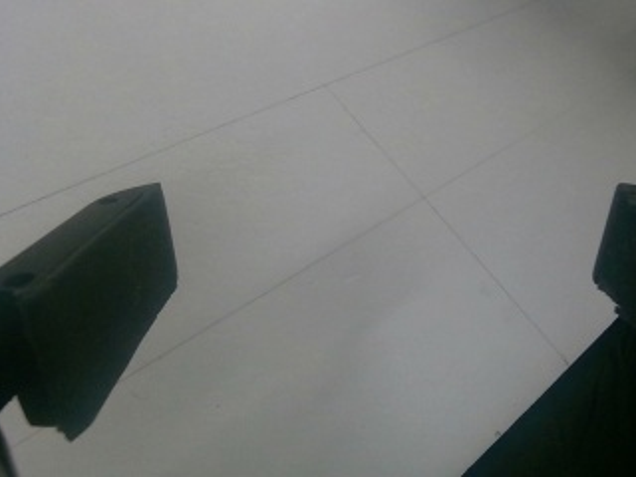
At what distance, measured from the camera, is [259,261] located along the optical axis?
203mm

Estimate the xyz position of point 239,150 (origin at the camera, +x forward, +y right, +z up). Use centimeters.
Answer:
(23.2, -4.1, 4.6)

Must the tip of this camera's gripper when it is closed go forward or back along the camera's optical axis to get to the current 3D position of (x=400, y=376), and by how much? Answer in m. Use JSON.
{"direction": "forward", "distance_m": 0.076}

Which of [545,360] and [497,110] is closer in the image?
[545,360]

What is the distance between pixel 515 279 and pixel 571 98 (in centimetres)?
15.2

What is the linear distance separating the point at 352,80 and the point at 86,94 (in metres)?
0.147

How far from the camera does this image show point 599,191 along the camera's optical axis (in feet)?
0.795

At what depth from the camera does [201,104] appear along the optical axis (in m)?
0.244

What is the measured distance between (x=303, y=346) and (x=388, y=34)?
0.218 metres

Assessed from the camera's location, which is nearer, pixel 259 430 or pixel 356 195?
pixel 259 430

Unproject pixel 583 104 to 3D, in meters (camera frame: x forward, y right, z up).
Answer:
(0.276, 0.180, 0.091)

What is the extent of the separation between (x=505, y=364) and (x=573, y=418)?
3.6 cm

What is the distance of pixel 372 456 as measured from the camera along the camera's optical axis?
16.7cm

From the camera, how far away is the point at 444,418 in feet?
0.578

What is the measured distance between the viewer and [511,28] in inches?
12.02

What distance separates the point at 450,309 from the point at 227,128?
15.0 centimetres

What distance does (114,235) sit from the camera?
2.89 inches

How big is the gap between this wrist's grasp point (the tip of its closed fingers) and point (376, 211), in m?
0.116

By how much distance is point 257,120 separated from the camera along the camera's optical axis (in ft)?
0.795

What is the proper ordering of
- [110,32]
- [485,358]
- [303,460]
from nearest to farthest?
[303,460] < [485,358] < [110,32]

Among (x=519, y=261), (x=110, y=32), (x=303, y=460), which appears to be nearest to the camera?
(x=303, y=460)

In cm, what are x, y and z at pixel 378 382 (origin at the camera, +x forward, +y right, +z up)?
(18.1, 2.6, -6.1)

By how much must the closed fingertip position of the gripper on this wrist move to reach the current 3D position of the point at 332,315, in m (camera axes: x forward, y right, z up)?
(0.087, -0.008, -0.039)

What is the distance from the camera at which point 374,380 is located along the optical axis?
0.181 metres

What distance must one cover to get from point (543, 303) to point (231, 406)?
15.4cm

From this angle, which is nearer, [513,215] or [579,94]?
[513,215]

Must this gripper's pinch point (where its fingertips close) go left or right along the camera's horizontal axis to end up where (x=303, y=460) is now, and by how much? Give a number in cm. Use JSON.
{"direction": "left", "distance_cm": 2.0}
